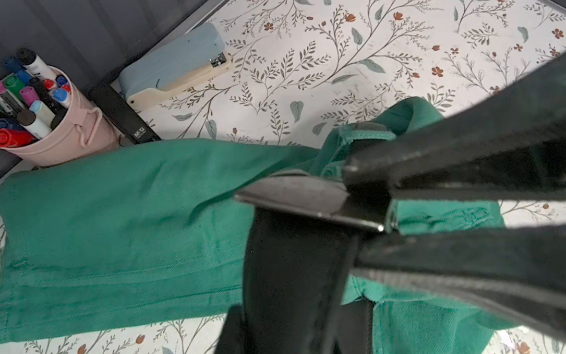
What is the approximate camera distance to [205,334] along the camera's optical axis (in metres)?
0.40

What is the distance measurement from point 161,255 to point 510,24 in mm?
578

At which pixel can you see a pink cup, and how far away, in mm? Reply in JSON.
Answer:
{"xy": [57, 131], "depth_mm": 350}

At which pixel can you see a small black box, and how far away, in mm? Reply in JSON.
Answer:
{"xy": [128, 115], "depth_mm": 432}

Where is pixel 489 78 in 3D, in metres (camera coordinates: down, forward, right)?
(-0.132, 0.489, 0.292)

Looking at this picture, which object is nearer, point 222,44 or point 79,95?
point 79,95

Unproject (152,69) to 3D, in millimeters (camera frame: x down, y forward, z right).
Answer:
(-132, 439, -170)

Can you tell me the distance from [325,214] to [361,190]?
1.5 cm

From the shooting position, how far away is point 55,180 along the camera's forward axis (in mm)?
380

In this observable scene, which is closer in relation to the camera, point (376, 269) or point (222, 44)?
point (376, 269)

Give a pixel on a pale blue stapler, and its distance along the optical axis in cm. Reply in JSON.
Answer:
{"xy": [176, 67], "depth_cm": 44.3}

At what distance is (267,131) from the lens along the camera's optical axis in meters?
0.47

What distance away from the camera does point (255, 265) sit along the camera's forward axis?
9.7 cm

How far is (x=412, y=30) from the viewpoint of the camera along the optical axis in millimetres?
514

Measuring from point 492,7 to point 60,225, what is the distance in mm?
664

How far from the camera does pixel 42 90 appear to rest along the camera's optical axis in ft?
1.11

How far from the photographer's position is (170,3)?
19.86 inches

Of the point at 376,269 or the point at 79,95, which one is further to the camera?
the point at 79,95

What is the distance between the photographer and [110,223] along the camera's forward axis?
1.362ft

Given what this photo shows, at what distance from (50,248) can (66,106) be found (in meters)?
0.16
